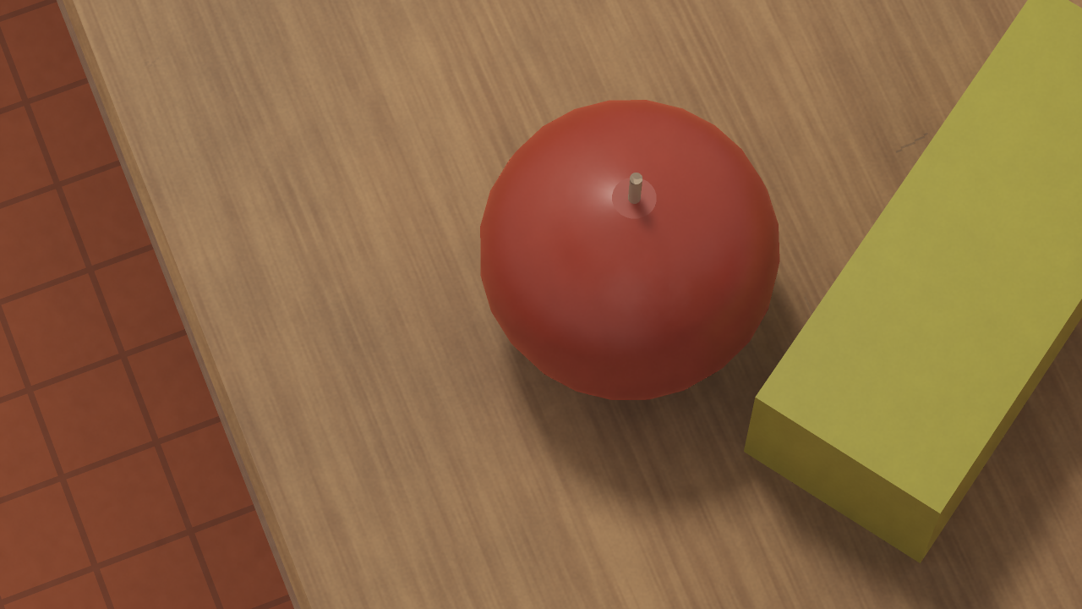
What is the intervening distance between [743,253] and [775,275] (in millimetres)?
17

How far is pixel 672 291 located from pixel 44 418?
36.01 inches

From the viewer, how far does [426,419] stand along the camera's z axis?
0.75 m

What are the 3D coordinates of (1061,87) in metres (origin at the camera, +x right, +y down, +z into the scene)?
(0.108, -0.045, 0.736)

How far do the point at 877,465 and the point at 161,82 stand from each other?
0.18 meters

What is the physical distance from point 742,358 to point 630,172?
65mm

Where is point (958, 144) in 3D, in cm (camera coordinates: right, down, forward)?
(8.6, -3.3, 73.1)

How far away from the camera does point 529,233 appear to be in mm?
707

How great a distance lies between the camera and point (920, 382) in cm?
71.3

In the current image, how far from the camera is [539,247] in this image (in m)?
0.70

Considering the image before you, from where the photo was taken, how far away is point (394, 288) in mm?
756

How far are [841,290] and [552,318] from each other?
60 mm

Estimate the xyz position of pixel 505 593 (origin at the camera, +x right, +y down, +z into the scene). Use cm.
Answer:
(-0.7, 6.0, 73.3)

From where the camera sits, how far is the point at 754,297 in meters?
0.71

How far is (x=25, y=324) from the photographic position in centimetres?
159.6

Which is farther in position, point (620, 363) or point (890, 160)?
point (890, 160)

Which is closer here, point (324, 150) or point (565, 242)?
point (565, 242)

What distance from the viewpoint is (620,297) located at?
70.1cm

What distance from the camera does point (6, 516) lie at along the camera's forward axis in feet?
5.13

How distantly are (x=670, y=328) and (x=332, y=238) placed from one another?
0.09 meters
